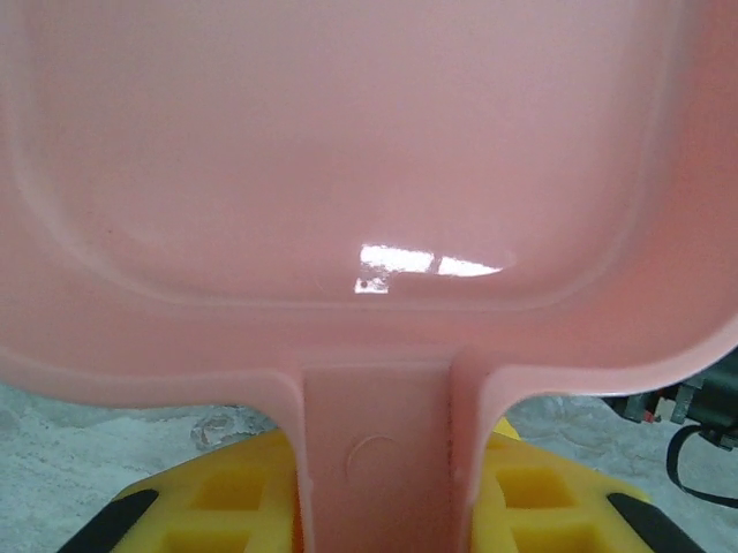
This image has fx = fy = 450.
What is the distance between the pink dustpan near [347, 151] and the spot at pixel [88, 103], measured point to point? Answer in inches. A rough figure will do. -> 2 inches
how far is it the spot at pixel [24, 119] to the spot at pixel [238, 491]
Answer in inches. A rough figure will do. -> 3 inches
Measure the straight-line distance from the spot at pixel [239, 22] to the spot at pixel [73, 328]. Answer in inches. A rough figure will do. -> 2 inches
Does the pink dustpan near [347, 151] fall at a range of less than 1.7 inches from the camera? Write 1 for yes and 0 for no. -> 0
